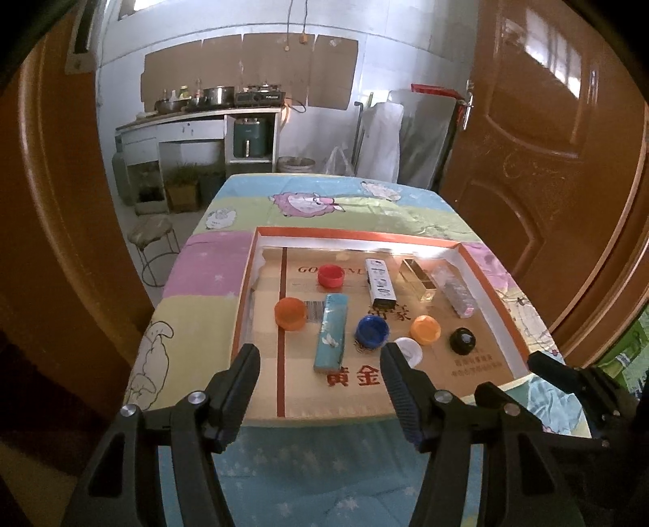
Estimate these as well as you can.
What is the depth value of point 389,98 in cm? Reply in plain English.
About 157.7 cm from the camera.
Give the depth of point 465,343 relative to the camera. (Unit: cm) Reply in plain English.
Somewhere near 22.2 cm.
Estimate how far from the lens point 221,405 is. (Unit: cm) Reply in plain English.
7.2 cm.
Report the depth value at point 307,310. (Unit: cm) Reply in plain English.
24.4 cm.
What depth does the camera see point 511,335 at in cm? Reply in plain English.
The depth is 22.5 cm.
